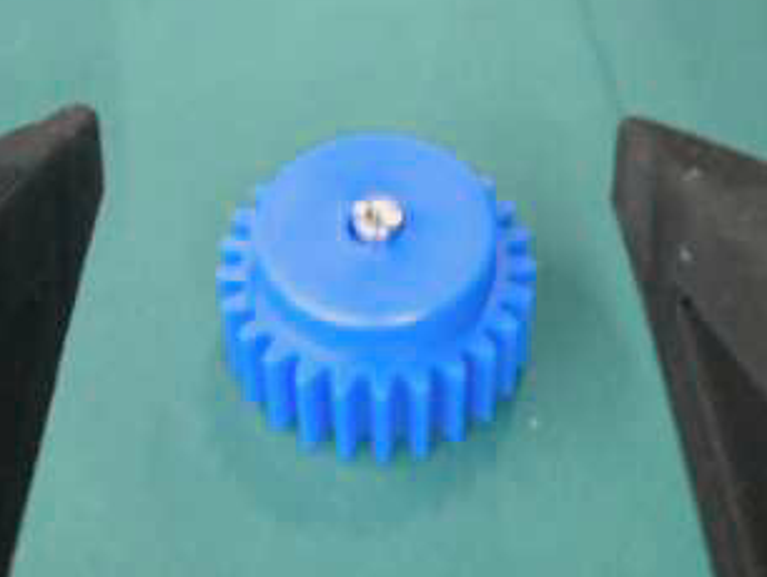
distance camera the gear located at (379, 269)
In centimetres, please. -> 38.8 centimetres.
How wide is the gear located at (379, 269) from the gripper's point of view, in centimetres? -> 7.7 centimetres.
